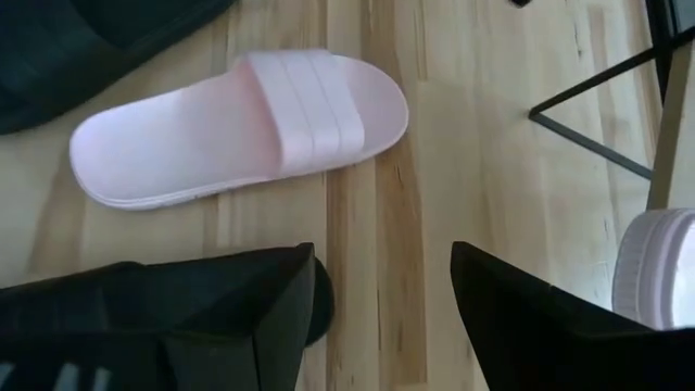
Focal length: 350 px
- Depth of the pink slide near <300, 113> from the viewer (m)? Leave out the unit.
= 0.251
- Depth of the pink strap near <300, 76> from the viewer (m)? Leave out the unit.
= 0.260
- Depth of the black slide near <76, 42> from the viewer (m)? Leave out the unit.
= 0.228
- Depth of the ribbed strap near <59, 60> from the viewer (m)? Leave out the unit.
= 0.229
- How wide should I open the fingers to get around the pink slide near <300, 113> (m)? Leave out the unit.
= 0.090
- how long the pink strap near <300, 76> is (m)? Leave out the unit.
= 0.091
